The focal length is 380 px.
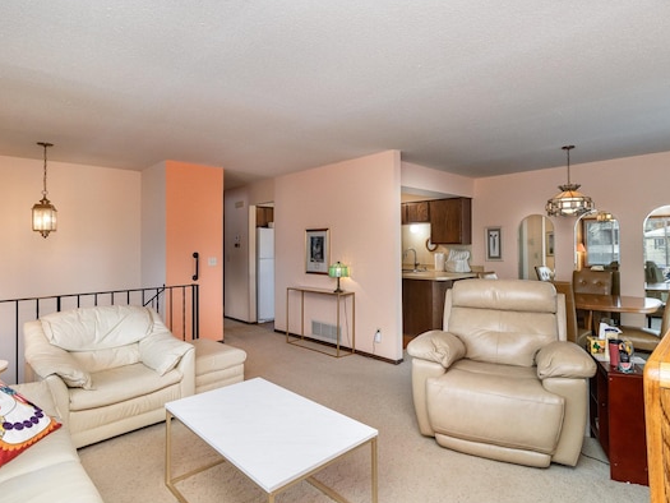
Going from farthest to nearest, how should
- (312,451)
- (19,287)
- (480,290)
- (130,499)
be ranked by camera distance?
(19,287) > (480,290) > (130,499) > (312,451)

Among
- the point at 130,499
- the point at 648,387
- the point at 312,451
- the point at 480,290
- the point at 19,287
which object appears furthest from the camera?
the point at 19,287

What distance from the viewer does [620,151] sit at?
4.59 metres

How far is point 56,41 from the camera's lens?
2.14m

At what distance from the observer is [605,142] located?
418cm

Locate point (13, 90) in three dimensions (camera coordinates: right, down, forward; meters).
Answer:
(-2.30, -1.16, 2.77)

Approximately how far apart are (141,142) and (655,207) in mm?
6304

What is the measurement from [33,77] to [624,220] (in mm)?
6444

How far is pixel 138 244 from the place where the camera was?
18.8 feet

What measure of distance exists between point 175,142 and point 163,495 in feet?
11.0

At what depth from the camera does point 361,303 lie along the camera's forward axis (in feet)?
16.1

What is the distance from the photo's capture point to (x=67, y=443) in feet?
6.08

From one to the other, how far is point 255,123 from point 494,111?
2.14 m

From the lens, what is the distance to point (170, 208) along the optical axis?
4992mm

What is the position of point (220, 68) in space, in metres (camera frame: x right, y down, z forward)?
(-0.74, -1.18, 2.45)

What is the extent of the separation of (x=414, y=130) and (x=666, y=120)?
2.36 meters

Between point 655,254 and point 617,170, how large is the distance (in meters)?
2.95

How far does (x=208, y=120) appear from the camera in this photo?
3458 millimetres

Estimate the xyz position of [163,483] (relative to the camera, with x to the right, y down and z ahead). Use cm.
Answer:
(-98, 134, 223)

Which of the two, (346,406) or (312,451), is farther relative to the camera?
(346,406)

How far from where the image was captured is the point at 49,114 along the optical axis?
3276 mm

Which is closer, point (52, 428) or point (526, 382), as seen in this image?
point (52, 428)

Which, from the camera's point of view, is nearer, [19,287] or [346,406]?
[346,406]
